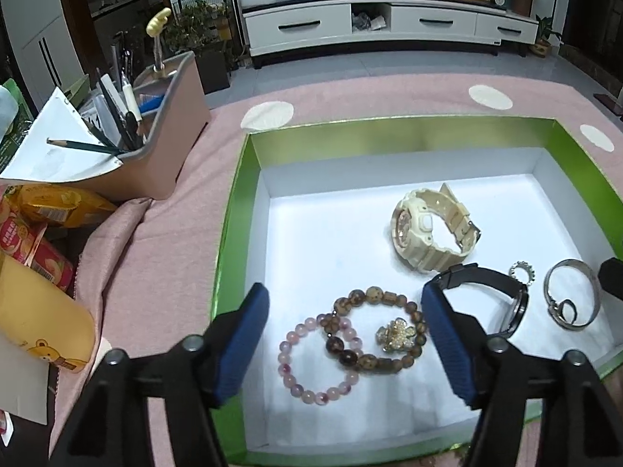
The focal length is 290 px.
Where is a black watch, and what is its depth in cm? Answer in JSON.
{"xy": [460, 273], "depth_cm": 18.3}
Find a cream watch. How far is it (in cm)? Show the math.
Pixel: (416, 248)
Edge pixels: (404, 197), (458, 263)
Size in pixels = √((458 − 404)² + (263 − 197)²) = 85 px
Actual size ≈ 5.9 cm
Distance = focal length × actual size ÷ size in pixels = 290 × 5.9 ÷ 85 = 20.1 cm
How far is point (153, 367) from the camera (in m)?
0.063
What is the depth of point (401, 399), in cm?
14.6
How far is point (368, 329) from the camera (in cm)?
17.8
